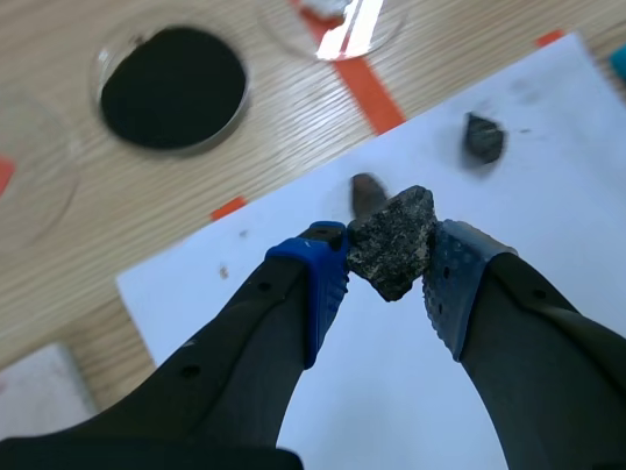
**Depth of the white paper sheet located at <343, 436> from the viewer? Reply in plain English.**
The camera sees the white paper sheet located at <343, 436> at a depth of 22.5 cm.

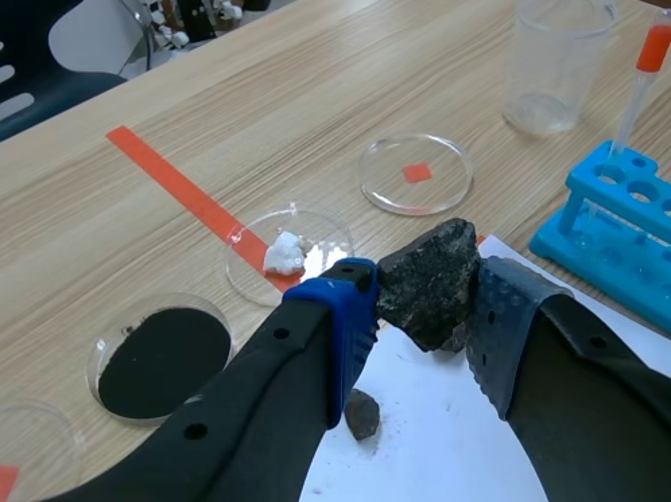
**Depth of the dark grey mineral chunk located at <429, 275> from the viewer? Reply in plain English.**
The camera sees the dark grey mineral chunk located at <429, 275> at a depth of 12.7 cm.

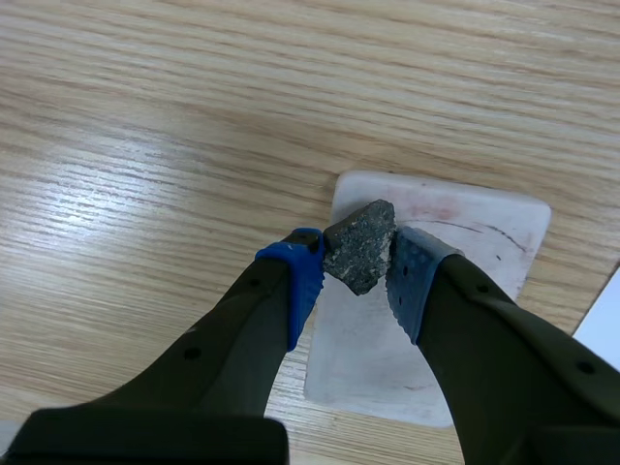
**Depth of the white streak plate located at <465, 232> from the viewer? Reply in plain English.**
The camera sees the white streak plate located at <465, 232> at a depth of 11.9 cm.

